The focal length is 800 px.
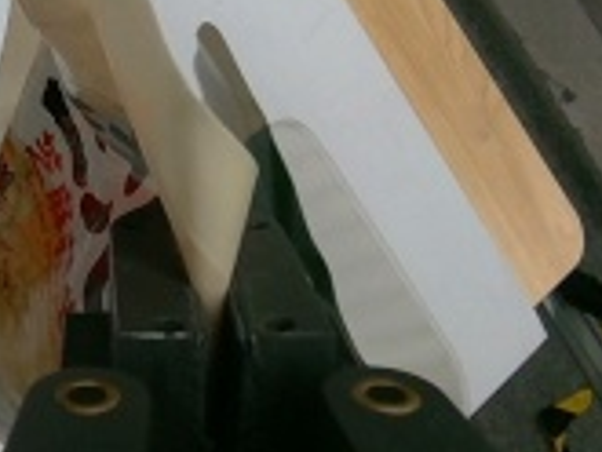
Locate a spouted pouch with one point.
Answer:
(52,227)

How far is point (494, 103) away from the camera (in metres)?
0.504

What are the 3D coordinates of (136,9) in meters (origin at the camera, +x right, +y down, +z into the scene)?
(-0.019, -0.025, 0.088)

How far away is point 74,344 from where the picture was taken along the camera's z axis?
0.274 ft

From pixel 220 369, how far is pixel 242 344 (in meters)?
0.011

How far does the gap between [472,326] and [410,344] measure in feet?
0.144

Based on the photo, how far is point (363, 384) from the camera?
0.251 feet

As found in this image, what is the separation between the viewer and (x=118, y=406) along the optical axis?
2.66 inches

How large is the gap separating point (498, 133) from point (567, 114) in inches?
42.46

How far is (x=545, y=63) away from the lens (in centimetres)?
151.6

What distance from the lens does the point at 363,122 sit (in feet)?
1.372

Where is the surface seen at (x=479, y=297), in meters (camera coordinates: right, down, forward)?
(0.087, 0.036, 0.434)

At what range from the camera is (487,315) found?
434mm

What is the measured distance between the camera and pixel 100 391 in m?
0.070

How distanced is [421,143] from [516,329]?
0.352 feet
